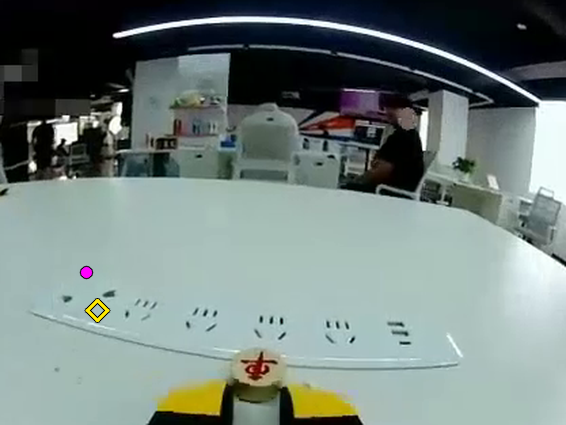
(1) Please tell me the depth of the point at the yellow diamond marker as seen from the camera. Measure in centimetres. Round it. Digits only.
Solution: 15
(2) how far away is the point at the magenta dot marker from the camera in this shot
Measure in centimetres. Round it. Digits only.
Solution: 20
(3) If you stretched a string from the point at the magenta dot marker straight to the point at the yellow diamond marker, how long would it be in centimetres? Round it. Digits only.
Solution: 6
